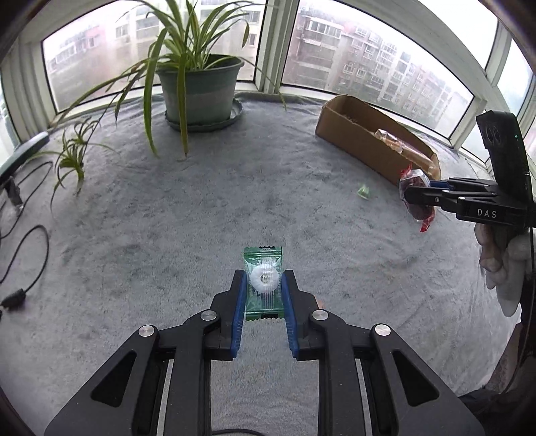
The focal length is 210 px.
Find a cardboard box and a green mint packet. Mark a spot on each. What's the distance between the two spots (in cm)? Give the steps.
Cardboard box: pixel (348, 123), depth ≈ 30.1 cm
Green mint packet: pixel (263, 262), depth ≈ 12.1 cm
Difference in the image plane ≈ 24.1 cm
Depth difference = 30.1 - 12.1 = 18.0 cm
Straight-line distance = √(difference in the image plane² + depth difference²) = √(24.1² + 18.0²) = 30.1 cm
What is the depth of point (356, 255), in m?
0.229
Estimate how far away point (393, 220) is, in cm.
27.1
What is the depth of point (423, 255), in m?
0.244
